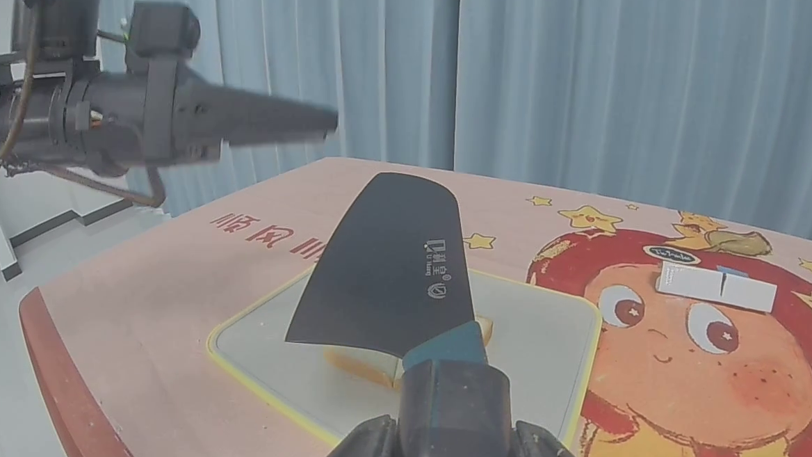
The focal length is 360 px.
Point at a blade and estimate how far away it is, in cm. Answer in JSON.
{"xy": [388, 263], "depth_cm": 12.9}
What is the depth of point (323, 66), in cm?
120.4
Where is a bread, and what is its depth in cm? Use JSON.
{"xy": [359, 362], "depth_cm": 21.7}
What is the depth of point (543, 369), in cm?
22.5
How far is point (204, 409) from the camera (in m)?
0.183
